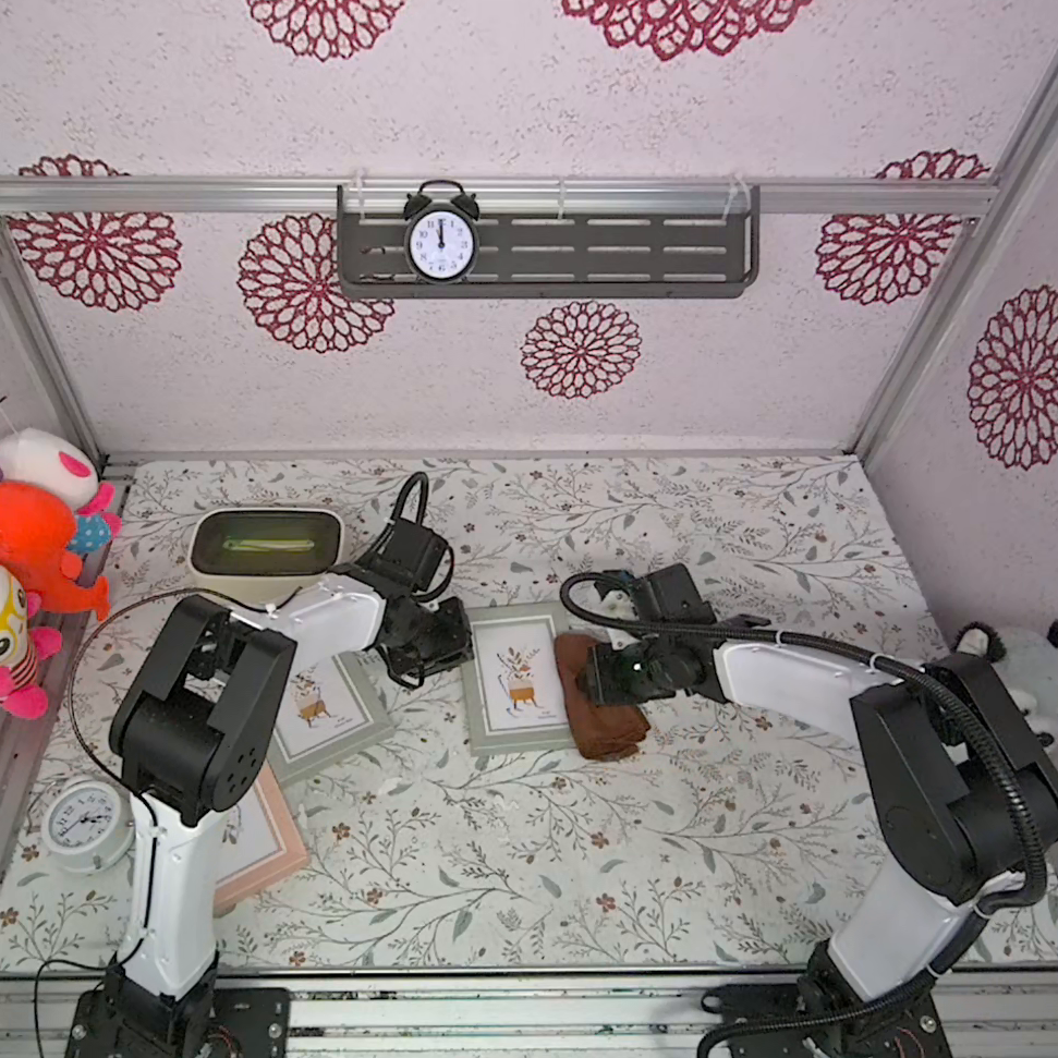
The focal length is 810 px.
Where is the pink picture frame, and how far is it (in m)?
(262, 844), 0.862 m
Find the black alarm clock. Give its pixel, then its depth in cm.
(440, 239), 91.3 cm
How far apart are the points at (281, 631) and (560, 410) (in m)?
0.759
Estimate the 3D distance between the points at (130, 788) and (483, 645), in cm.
53.2
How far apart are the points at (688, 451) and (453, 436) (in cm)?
36.6
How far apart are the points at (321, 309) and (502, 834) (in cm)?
69.9
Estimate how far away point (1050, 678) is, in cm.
76.4
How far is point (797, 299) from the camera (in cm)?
108.1
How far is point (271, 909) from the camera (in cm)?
82.9
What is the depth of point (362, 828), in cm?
88.1
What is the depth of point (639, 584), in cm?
80.5
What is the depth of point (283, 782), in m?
0.896
